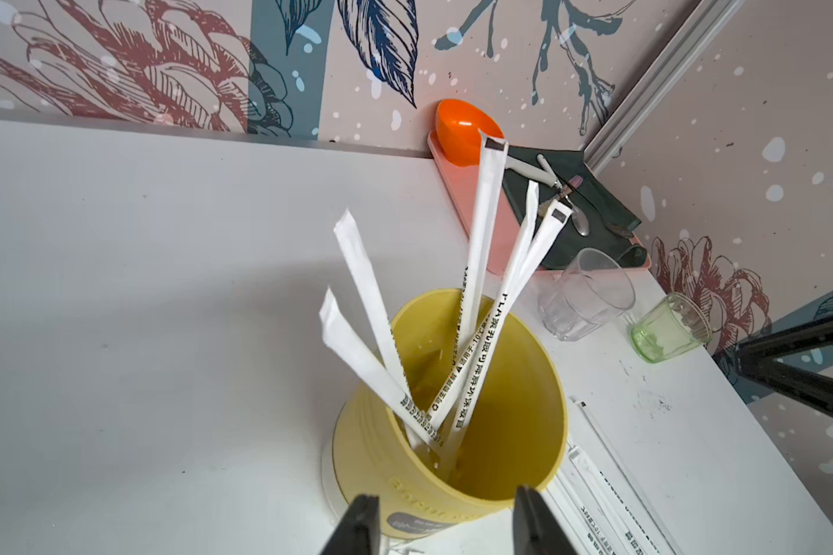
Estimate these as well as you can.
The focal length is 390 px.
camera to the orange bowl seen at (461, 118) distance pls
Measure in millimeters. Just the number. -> 615
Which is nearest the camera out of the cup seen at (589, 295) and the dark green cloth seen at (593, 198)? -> cup
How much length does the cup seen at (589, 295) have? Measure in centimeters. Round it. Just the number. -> 11
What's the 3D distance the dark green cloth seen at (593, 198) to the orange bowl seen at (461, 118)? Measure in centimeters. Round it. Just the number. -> 30
